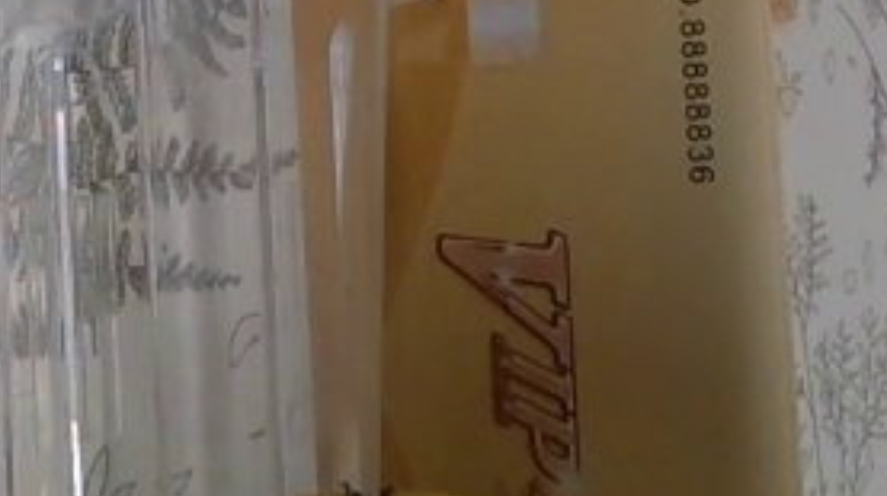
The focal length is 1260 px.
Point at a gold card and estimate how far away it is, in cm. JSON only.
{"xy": [587, 216], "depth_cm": 13.0}
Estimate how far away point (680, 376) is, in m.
0.126
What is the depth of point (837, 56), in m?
0.347
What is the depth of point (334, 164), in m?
0.142
